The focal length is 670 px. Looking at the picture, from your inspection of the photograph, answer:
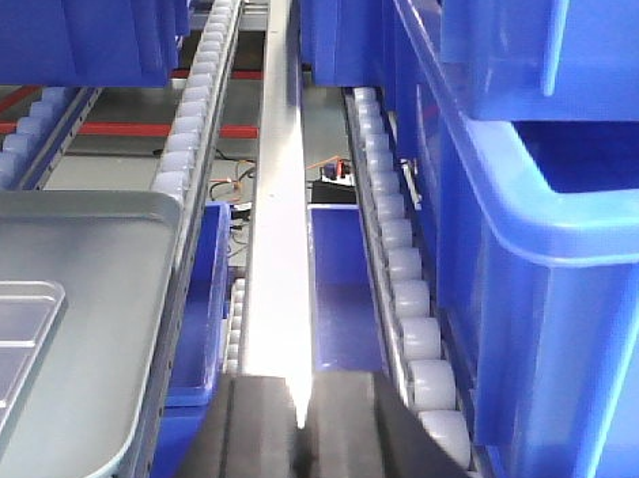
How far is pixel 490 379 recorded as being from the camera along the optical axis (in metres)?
0.288

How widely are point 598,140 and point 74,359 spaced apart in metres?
0.474

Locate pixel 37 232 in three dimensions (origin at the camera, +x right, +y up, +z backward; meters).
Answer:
(-0.190, 0.004, -0.447)

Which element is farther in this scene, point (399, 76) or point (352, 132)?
point (352, 132)

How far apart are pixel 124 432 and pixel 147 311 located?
0.289 ft

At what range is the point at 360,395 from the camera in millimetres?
101

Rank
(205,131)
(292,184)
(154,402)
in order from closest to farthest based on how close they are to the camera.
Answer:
(154,402) < (292,184) < (205,131)

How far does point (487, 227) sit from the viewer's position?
25.7cm

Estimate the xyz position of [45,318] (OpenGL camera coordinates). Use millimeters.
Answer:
(-154, -45, -375)

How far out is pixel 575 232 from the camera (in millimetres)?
201

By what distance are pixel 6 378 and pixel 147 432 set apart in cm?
8.0

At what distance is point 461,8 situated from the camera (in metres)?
0.247

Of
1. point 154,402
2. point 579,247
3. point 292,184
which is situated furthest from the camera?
point 292,184

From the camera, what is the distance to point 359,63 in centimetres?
64.8

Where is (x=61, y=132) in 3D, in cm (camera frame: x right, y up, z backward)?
(-24.8, 10.3, -63.9)

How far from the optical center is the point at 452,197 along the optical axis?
1.121ft

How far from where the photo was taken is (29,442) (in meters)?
0.305

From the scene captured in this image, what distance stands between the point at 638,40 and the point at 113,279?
0.306 metres

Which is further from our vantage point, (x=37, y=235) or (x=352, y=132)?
(x=352, y=132)

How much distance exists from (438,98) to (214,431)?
23.5 cm

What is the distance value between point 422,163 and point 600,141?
0.220 meters

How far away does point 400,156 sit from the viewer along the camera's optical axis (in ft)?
1.783

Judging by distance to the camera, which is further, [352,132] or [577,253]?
[352,132]
